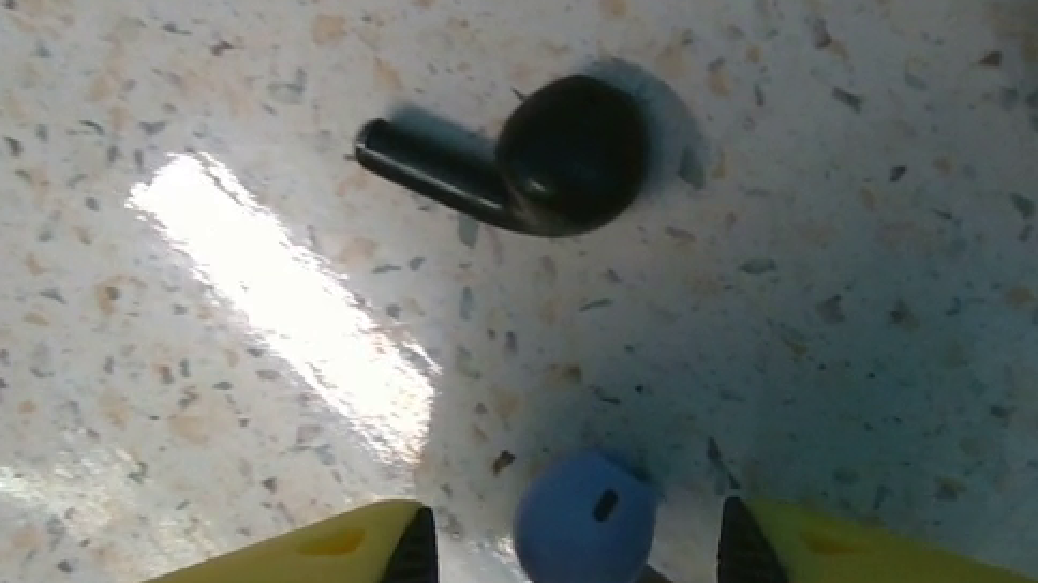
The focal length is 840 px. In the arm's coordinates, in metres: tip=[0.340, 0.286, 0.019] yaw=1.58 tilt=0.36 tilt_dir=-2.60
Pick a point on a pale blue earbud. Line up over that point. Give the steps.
Pale blue earbud: pixel (588, 536)
Where the gripper would land: (577, 541)
Gap right in the picture ~ 0.001 m
Gap up in the picture ~ 0.001 m
Picture right, in the arm's axes = (cos(yaw), sin(yaw)) = (cos(1.58), sin(1.58)) = (-0.009, 1.000)
Picture up, in the arm's axes = (-sin(yaw), cos(yaw)) = (-1.000, -0.009)
Move = gap right * picture right + gap up * picture up = 0.001 * (-0.009, 1.000) + 0.001 * (-1.000, -0.009) = (-0.001, 0.001) m
Target = tip + move = (0.340, 0.286) + (-0.001, 0.001) = (0.339, 0.287) m
Length of the move = sqrt((-0.001)**2 + 0.001**2) = 0.001 m
Already lined up (within 0.02 m)? 0.001 < 0.02, so yes
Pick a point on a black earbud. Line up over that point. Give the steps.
Black earbud: pixel (562, 153)
Where the gripper would land: (577, 541)
Gap right in the picture ~ -0.001 m
Gap up in the picture ~ 0.043 m
Picture right, in the arm's axes = (cos(yaw), sin(yaw)) = (cos(1.58), sin(1.58)) = (-0.009, 1.000)
Picture up, in the arm's axes = (-sin(yaw), cos(yaw)) = (-1.000, -0.009)
Move = gap right * picture right + gap up * picture up = -0.001 * (-0.009, 1.000) + 0.043 * (-1.000, -0.009) = (-0.043, -0.001) m
Target = tip + move = (0.340, 0.286) + (-0.043, -0.001) = (0.297, 0.285) m
Length of the move = sqrt((-0.043)**2 + (-0.001)**2) = 0.043 m
Already lined up (within 0.02 m)? 0.043 >= 0.02, so no
